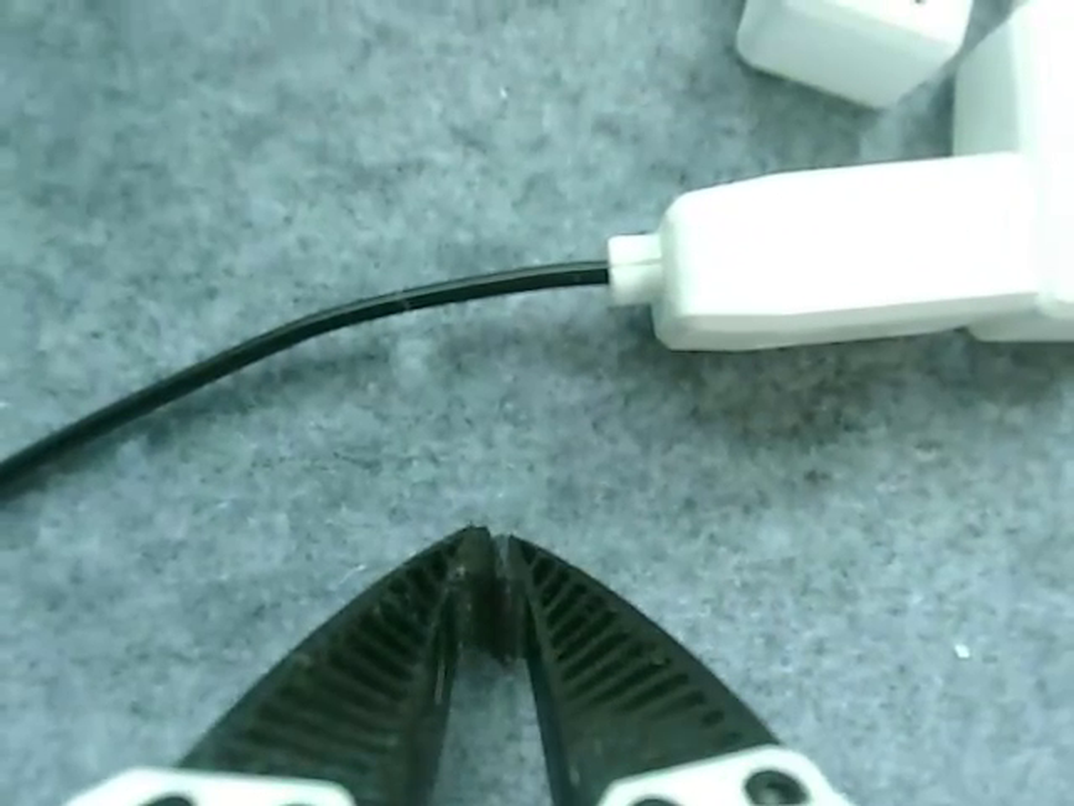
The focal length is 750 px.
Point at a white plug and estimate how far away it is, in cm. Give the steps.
Position in the image: (863, 51)
Endpoints: (740, 53), (954, 53)
Apparent size = 954 - 740 = 214 px
Physical size ≈ 3.1 cm
Depth = focal length × physical size / apparent size = 750 × 3.1 / 214 = 10.9 cm
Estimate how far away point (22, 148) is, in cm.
11.9
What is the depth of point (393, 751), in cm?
8.0
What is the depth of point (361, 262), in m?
0.122
